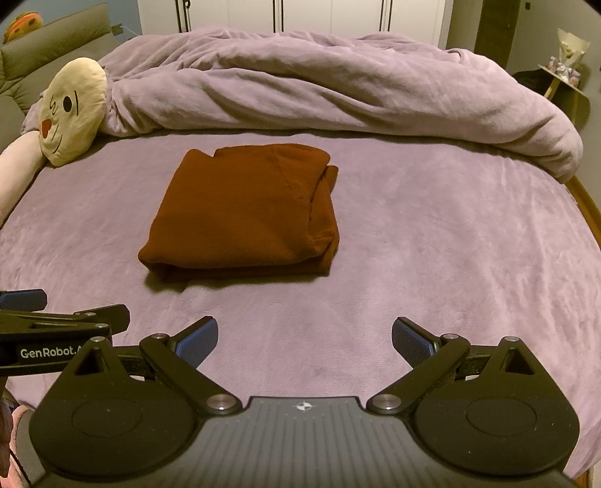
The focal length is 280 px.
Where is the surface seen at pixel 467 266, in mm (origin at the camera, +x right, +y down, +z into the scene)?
(209, 18, 314)

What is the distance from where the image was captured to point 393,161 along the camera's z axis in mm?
454

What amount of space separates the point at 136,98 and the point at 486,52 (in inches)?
135.69

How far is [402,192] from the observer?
0.406 m

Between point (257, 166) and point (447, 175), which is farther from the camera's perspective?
point (447, 175)

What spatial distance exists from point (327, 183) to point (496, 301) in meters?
0.280

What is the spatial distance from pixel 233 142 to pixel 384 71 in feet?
1.059

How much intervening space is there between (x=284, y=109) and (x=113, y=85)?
50.7 centimetres

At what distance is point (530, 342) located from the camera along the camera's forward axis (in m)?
0.238

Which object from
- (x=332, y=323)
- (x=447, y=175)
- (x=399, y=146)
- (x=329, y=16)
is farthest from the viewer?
(x=329, y=16)

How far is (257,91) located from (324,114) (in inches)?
5.76

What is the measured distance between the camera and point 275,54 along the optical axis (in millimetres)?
466

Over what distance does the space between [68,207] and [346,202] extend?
1.702 ft

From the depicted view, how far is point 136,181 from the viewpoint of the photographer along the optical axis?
1.410 ft

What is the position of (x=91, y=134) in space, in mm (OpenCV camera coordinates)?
(-530, -295, 489)

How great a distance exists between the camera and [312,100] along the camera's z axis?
1.572 ft

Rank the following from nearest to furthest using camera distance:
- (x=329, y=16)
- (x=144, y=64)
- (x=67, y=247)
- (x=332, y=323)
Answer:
(x=332, y=323), (x=67, y=247), (x=144, y=64), (x=329, y=16)

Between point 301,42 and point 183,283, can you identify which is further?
point 301,42

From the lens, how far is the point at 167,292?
29.7cm

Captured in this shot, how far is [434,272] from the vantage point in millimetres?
315

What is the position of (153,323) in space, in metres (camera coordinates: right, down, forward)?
(-0.170, 0.079, 0.272)

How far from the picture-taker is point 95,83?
408mm

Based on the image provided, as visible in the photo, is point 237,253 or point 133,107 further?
point 133,107
